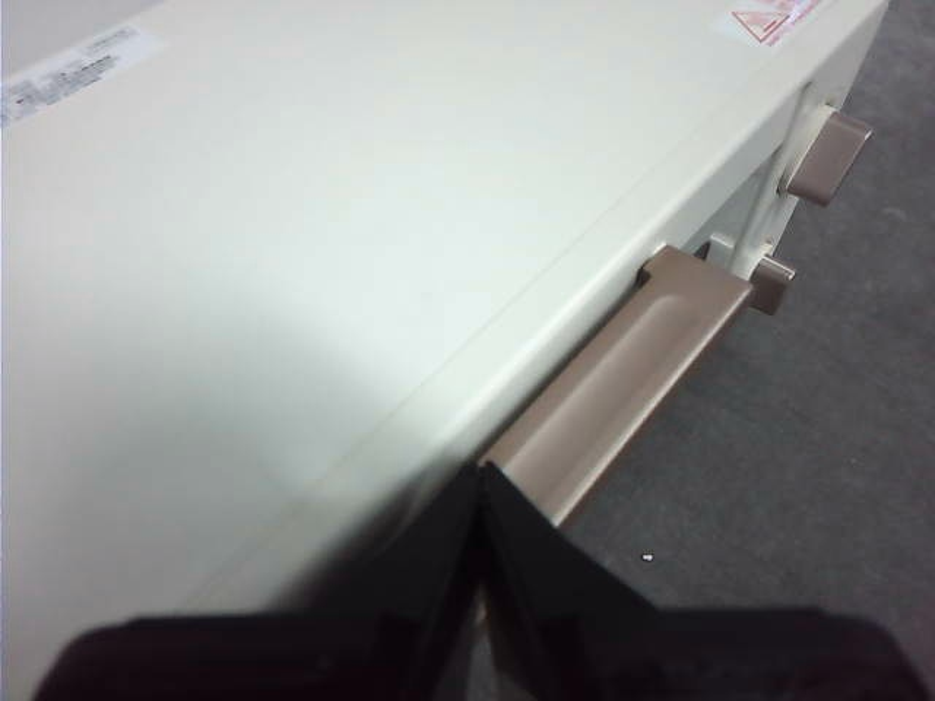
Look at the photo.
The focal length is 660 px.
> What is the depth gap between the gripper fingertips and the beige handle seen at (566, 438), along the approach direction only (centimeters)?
3.0 centimeters.
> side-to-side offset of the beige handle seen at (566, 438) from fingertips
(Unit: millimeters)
19 millimeters right.
